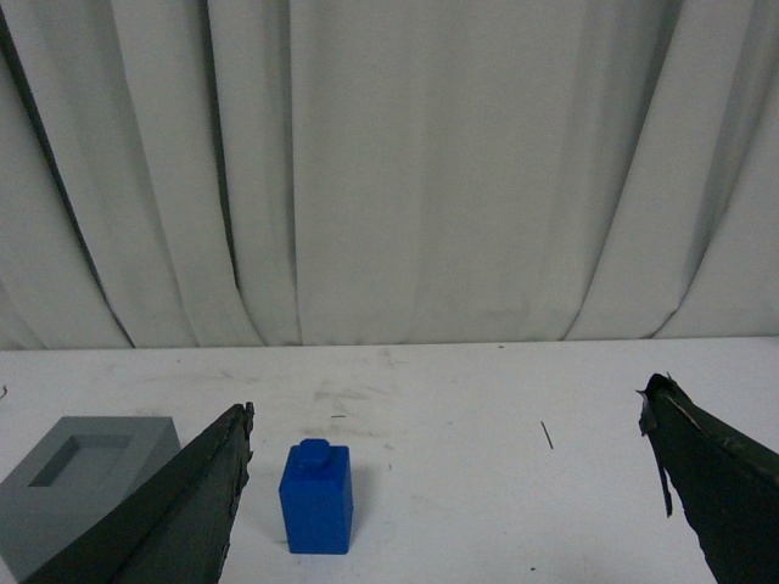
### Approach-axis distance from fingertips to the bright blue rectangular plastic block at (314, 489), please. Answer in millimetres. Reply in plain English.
Roughly 148 millimetres.

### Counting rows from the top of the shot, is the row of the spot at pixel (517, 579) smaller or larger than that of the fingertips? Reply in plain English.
The row number is larger for the spot at pixel (517, 579).

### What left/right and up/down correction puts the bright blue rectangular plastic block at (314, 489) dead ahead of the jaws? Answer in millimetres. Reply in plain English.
The move is 61 millimetres left and 214 millimetres down.

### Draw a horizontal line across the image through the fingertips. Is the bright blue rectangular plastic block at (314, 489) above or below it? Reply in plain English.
In the image, the bright blue rectangular plastic block at (314, 489) is below the fingertips.

